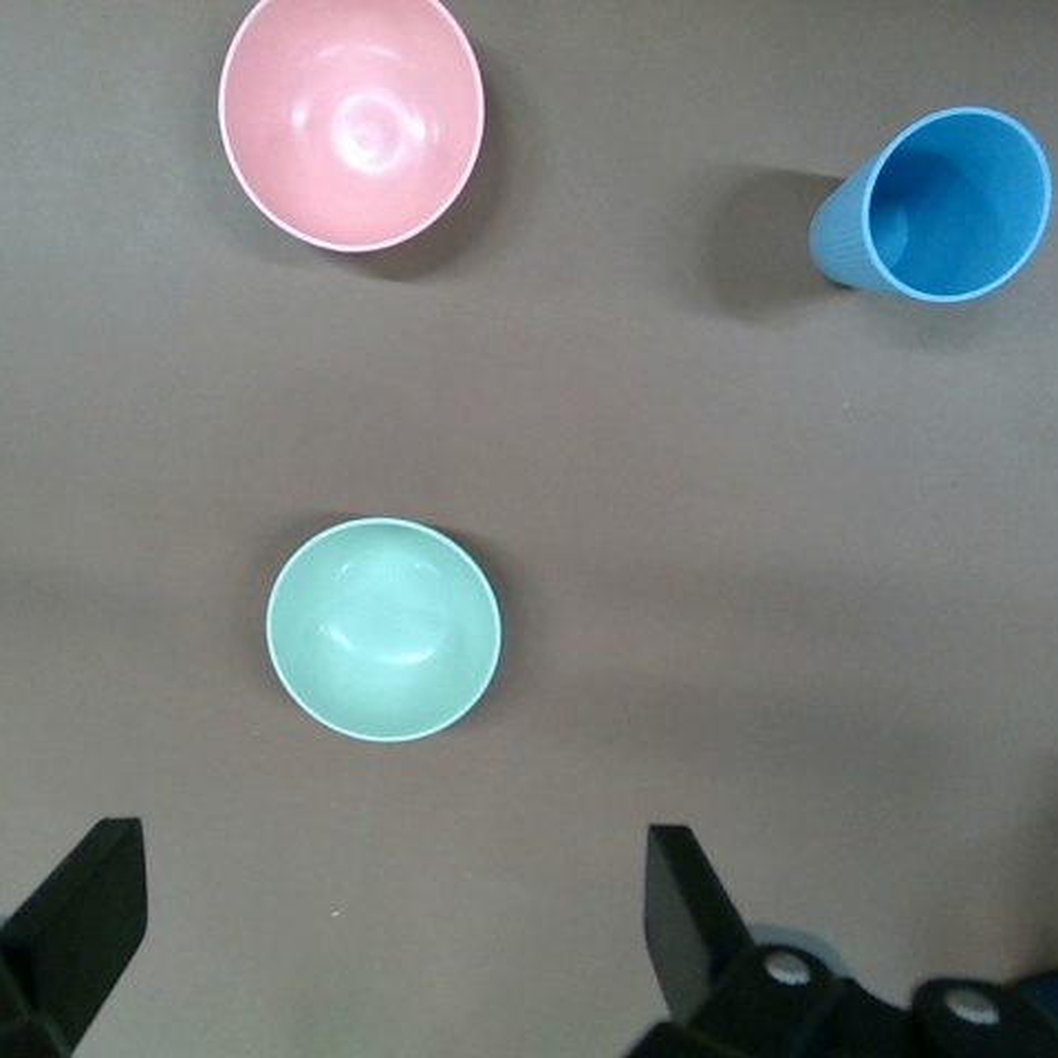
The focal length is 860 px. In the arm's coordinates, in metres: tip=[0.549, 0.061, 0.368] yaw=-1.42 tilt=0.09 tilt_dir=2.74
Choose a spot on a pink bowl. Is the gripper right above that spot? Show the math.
Pink bowl: at (349, 98)
Going straight down, the gripper lands at: (464, 512)
Offset right in the image ≈ -0.060 m
Offset up in the image ≈ 0.236 m
Image right, in the arm's axes = (cos(yaw), sin(yaw)) = (cos(-1.42), sin(-1.42)) = (0.150, -0.989)
Image up, in the arm's axes = (-sin(yaw), cos(yaw)) = (0.989, 0.150)
Move = offset right · image right + offset up · image up = -0.060 · (0.150, -0.989) + 0.236 · (0.989, 0.150) = (0.224, 0.095) m
New position = tip + move = (0.549, 0.061) + (0.224, 0.095) = (0.773, 0.156) m
Distance to move = √(0.224² + 0.095²) = 0.243 m
Lined up (within 0.02 m)? 0.243 ≥ 0.02, so no
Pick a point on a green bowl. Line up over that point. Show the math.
Green bowl: at (382, 616)
Going straight down, the gripper lands at: (464, 512)
Offset right in the image ≈ -0.053 m
Offset up in the image ≈ -0.066 m
Image right, in the arm's axes = (cos(yaw), sin(yaw)) = (cos(-1.42), sin(-1.42)) = (0.150, -0.989)
Image up, in the arm's axes = (-sin(yaw), cos(yaw)) = (0.989, 0.150)
Move = offset right · image right + offset up · image up = -0.053 · (0.150, -0.989) + (-0.066) · (0.989, 0.150) = (-0.073, 0.043) m
New position = tip + move = (0.549, 0.061) + (-0.073, 0.043) = (0.476, 0.104) m
Distance to move = √((-0.073)² + 0.043²) = 0.085 m
Lined up to begin with (within 0.02 m)? 0.085 ≥ 0.02, so no
